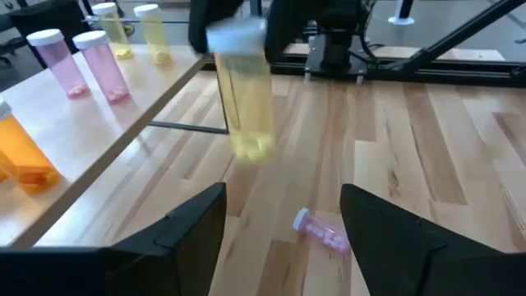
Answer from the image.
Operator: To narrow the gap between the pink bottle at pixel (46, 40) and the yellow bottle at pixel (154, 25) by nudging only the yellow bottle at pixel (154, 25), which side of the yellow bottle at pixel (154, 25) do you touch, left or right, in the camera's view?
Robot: right
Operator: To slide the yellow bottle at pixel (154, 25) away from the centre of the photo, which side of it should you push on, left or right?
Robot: right
